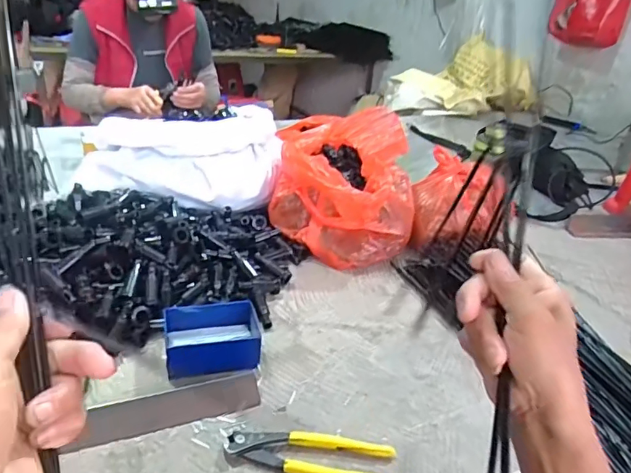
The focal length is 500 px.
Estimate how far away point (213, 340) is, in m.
0.58
